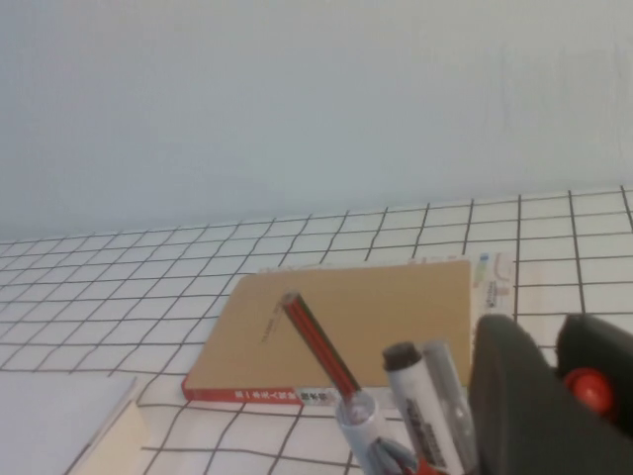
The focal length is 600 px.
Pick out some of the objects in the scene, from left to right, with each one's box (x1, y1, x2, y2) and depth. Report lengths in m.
- white notebook: [0, 372, 146, 475]; 0.427 m
- brown book: [183, 260, 471, 404]; 0.469 m
- white marker pen: [383, 342, 465, 475]; 0.225 m

